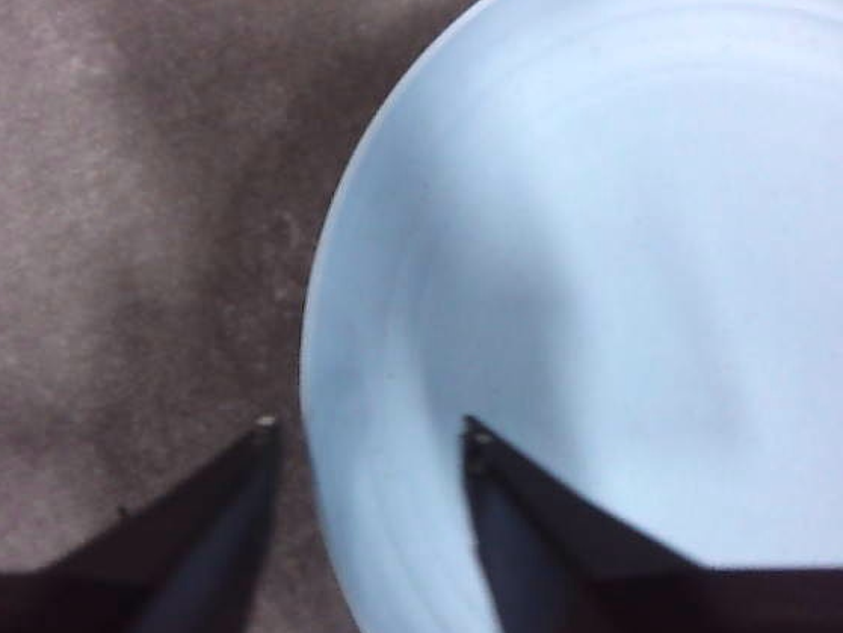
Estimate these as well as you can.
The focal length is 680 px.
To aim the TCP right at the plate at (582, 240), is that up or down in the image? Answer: Up
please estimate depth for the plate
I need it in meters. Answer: Approximately 0.162 m
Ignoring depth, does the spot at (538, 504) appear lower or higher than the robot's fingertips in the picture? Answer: Lower
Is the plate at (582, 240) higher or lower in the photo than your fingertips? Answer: Higher
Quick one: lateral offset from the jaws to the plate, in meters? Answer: Right 0.050 m
